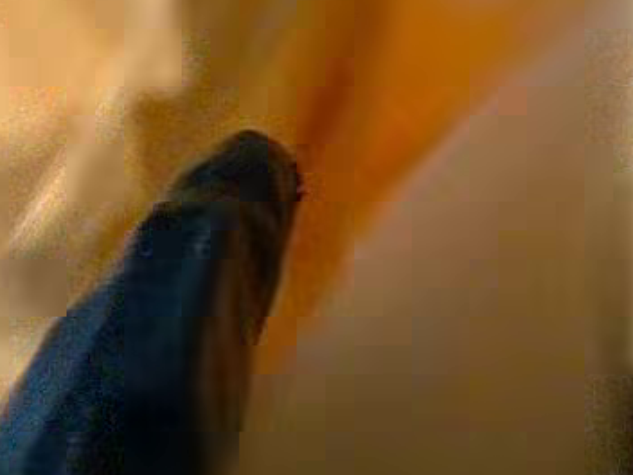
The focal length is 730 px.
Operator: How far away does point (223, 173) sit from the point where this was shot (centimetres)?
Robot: Its depth is about 8.3 cm.
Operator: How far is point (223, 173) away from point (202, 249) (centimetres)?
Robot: Around 1.5 cm, point to point.
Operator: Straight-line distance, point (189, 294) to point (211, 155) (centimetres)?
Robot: Close to 3.2 cm.
